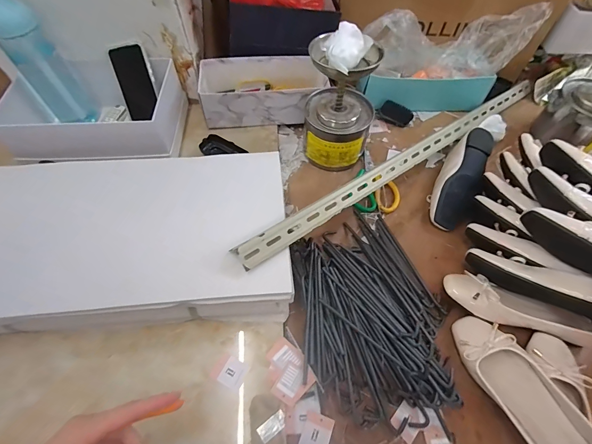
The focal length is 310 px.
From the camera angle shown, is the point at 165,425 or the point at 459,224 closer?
the point at 165,425

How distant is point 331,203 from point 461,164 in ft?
1.052

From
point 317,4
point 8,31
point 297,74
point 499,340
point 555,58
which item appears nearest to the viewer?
point 499,340

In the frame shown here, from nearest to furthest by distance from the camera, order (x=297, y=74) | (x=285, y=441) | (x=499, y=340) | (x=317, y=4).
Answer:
(x=285, y=441) < (x=499, y=340) < (x=317, y=4) < (x=297, y=74)

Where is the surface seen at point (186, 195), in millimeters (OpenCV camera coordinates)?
(-233, -56, 663)

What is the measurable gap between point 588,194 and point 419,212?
25.4cm

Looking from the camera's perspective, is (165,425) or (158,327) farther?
(158,327)

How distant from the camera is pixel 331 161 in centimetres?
65.0

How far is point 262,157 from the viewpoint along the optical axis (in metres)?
0.581

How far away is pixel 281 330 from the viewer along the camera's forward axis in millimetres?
486

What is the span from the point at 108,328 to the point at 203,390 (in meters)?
0.174

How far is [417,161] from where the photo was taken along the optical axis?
60.5 cm

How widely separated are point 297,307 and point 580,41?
2.965 feet

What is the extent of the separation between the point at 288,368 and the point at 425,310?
248 millimetres

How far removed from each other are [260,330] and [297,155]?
0.390m

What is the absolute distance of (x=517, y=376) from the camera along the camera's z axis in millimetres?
451

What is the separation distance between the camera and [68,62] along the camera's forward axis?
617mm

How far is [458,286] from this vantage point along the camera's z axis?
1.654 ft

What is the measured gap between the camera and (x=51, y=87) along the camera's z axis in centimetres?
62.8

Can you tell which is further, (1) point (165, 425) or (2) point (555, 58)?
(2) point (555, 58)

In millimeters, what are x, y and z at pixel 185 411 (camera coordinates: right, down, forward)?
(-152, 260, 427)

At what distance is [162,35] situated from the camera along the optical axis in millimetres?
619

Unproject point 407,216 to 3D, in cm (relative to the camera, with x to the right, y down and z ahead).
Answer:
(22.6, -1.1, 62.9)
